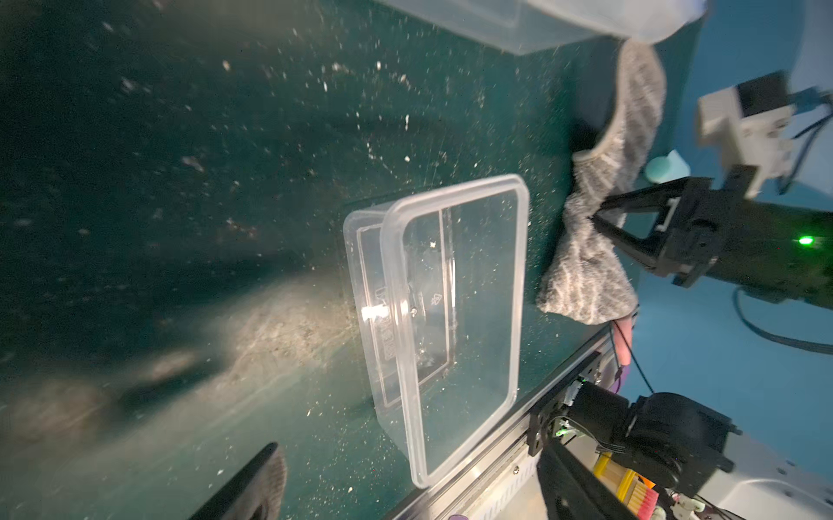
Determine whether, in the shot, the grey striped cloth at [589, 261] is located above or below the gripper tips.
above
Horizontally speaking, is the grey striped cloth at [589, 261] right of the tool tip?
yep
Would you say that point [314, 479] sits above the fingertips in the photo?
nope
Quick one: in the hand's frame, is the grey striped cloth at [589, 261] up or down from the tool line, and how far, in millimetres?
down 24 millimetres
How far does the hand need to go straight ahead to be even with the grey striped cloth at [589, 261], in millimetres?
approximately 201 millimetres
